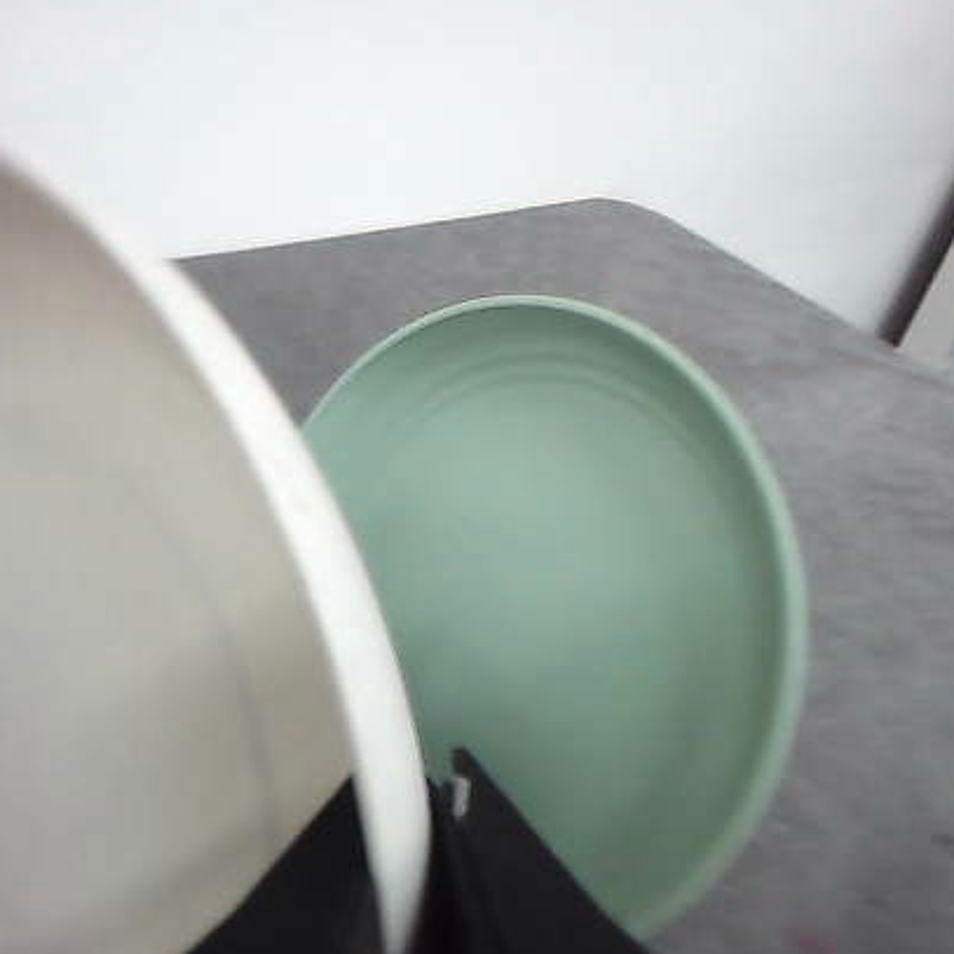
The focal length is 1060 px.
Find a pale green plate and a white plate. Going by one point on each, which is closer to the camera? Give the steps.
Pale green plate: pixel (566, 509), depth ~ 33.5 cm
White plate: pixel (15, 638), depth ~ 17.2 cm
Compare the depths: 17.2 < 33.5
Closer to the camera: white plate
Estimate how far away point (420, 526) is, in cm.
37.2
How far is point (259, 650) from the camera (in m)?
0.151
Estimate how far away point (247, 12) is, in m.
0.615
